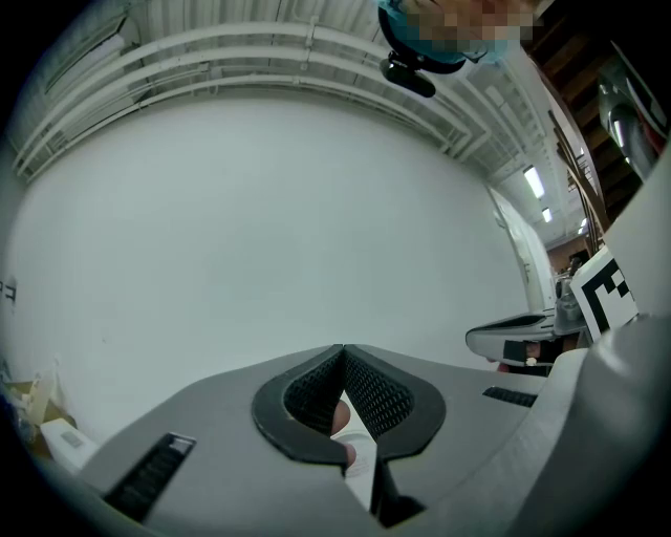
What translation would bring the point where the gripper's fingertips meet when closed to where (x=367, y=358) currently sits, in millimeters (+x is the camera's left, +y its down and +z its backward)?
(-10, 1, 23)

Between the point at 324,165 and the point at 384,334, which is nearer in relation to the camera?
the point at 384,334

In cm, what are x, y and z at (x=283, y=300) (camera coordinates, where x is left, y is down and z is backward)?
(14.0, 8.2, -39.1)

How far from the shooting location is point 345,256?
19.14 inches

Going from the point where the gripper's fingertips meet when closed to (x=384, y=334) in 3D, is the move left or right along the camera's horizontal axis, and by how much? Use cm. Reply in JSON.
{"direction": "right", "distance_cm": 12.9}

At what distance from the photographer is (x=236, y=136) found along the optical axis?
52.7 centimetres

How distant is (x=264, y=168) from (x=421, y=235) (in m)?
0.698

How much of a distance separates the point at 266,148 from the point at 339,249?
55.4 centimetres

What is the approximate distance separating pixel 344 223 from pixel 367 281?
0.688 feet

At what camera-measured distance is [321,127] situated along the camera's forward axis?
2.327 ft

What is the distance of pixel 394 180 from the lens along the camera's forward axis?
0.713m

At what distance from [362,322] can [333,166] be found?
63.2cm

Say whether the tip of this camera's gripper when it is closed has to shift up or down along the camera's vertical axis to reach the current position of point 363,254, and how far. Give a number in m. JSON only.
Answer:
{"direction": "up", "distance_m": 0.100}

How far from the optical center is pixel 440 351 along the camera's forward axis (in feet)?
1.581

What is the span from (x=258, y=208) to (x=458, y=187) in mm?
1423

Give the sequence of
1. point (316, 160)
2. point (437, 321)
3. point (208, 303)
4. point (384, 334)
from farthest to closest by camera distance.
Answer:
point (316, 160) > point (437, 321) > point (384, 334) > point (208, 303)

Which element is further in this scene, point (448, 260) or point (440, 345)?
point (448, 260)

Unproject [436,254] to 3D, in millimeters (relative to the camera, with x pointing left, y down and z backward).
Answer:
(-435, -64, -631)

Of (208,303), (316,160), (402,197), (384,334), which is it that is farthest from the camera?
(402,197)

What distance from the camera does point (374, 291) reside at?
47.7 cm

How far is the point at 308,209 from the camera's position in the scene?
50.3 centimetres

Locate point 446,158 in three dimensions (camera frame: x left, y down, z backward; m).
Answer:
(-1.040, -1.060, -1.165)

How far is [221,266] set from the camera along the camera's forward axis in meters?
0.368

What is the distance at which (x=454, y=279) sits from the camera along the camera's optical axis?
2.044ft

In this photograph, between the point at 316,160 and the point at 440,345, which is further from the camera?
the point at 316,160

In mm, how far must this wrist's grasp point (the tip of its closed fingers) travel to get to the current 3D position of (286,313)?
312

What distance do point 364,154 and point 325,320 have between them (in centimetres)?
81.6
